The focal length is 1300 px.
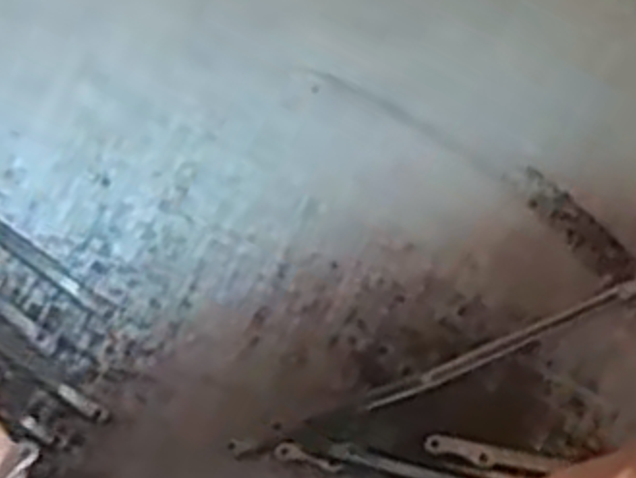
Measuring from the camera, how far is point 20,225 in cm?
30.1

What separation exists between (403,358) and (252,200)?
1.97 inches

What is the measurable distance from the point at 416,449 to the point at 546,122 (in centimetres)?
8.0

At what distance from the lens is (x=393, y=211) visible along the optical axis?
0.295 metres

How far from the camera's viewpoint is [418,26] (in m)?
0.301

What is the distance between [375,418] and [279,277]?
0.038 meters

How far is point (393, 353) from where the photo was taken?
0.288m

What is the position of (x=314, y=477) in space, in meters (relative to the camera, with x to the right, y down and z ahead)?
(-0.001, 0.051, 0.283)

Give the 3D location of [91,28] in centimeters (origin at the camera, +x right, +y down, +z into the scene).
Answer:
(-5.3, -4.9, 31.1)

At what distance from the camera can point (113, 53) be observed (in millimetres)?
309

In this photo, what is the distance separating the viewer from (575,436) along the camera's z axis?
11.03 inches

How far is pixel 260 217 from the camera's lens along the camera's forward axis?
0.297m

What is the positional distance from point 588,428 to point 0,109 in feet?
0.499

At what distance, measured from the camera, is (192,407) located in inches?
11.42

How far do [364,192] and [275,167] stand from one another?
2.1 cm

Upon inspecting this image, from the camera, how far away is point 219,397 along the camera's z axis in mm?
290

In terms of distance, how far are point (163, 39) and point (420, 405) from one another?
0.342ft

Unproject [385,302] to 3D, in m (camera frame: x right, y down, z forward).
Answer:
(0.015, 0.014, 0.291)
